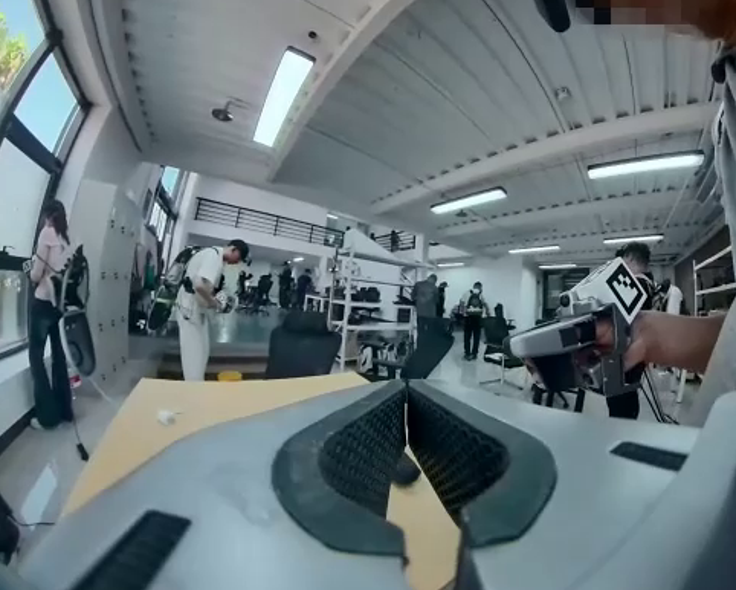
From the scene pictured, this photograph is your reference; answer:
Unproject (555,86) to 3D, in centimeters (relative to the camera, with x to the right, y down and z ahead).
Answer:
(127.8, -146.5, 90.6)

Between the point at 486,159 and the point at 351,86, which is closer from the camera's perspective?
the point at 351,86

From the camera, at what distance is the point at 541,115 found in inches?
46.89

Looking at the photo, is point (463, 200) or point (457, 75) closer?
point (457, 75)

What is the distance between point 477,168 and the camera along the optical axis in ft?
6.487

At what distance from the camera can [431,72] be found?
1100 millimetres

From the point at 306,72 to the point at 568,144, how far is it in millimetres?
2131

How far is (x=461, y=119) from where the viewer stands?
1465 mm

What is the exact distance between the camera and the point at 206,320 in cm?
176.5

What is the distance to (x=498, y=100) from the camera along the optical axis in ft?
3.889

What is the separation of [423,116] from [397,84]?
1.205ft

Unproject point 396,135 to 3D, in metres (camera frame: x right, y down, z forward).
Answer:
(0.220, -1.432, 1.770)

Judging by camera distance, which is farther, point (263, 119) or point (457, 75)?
point (263, 119)

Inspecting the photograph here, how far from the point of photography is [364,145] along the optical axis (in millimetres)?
1963

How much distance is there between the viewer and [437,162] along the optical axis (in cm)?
209.3

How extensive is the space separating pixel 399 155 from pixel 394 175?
373mm

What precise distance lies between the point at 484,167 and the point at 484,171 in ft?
0.159
